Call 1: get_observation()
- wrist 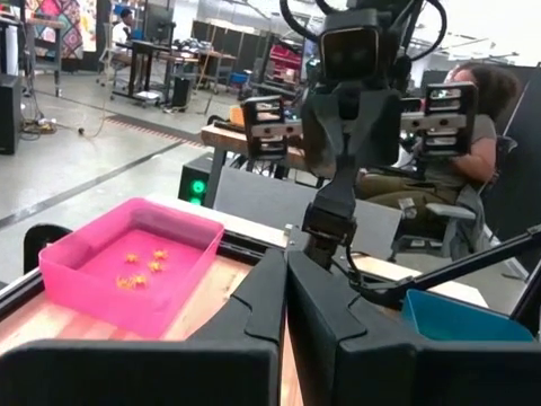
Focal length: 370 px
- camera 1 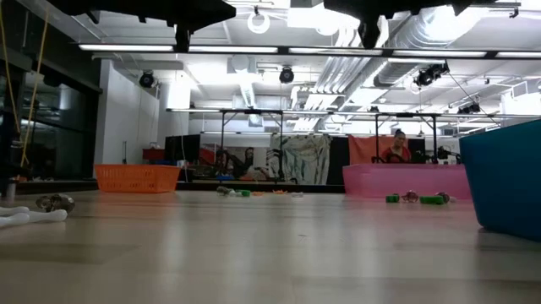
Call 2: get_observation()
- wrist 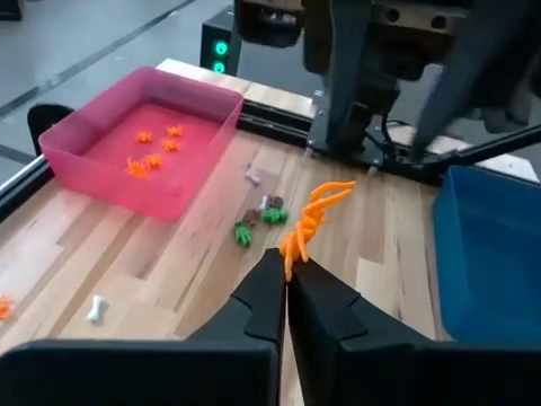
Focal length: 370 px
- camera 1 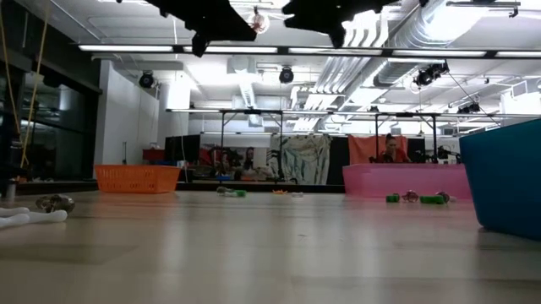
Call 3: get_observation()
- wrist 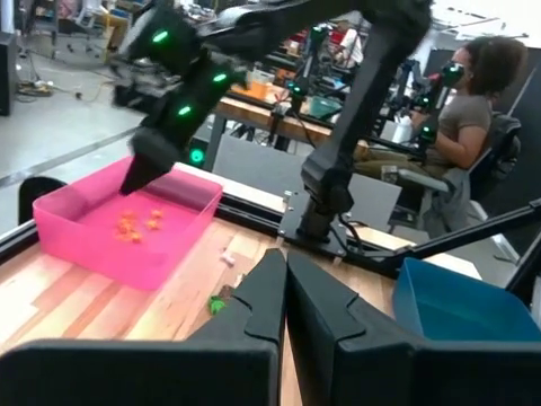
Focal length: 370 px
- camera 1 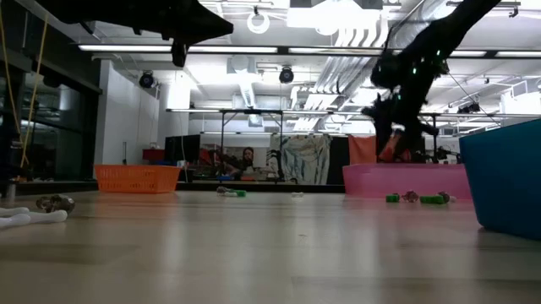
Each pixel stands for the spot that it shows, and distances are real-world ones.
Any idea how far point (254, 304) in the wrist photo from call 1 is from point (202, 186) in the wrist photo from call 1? Close to 2.19 m.
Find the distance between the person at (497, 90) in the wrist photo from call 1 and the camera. The depth is 1.67 m.
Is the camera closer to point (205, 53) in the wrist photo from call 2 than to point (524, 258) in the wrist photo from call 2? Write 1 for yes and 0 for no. 0
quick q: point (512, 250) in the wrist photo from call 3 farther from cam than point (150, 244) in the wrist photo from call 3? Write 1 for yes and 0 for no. 1
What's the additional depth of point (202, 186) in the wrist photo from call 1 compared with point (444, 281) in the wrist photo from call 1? About 1.59 m further away.
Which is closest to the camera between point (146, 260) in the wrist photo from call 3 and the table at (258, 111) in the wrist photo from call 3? That would be point (146, 260) in the wrist photo from call 3.
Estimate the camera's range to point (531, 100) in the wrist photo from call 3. Somewhere near 3.42 m.
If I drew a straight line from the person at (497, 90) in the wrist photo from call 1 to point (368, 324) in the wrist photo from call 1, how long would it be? My estimate is 1.96 m.
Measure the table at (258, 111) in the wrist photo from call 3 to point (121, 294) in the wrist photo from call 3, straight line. Just about 1.35 m.
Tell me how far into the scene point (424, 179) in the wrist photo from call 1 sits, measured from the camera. I'd say 1.83 m.
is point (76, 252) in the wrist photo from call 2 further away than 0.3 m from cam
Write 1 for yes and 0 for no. 1
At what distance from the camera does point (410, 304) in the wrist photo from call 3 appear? Around 0.50 m.
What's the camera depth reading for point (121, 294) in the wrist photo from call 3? Estimated at 0.44 m.
